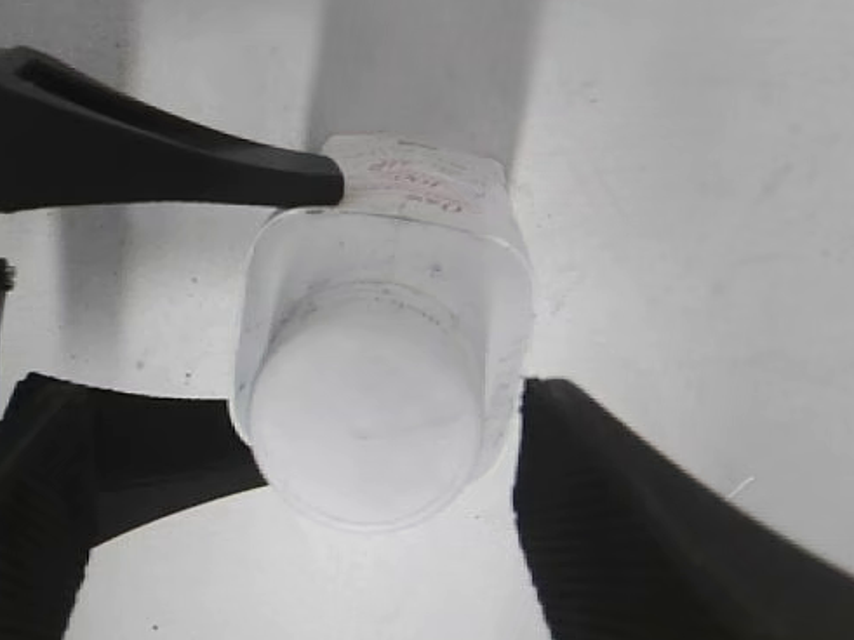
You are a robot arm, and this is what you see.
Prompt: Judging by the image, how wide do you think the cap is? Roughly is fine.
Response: About 4 cm

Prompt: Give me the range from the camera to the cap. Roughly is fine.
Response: About 13 cm

